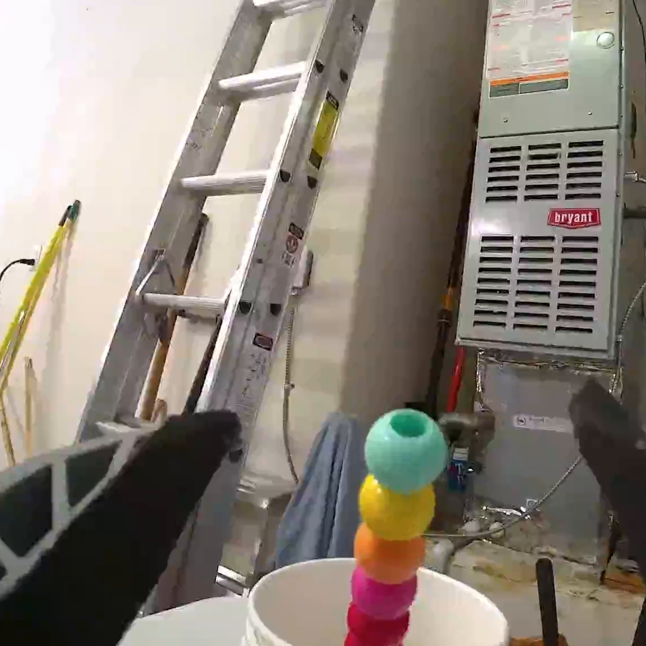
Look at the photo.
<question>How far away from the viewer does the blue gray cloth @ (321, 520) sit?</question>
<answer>Looks like 98.3 centimetres.</answer>
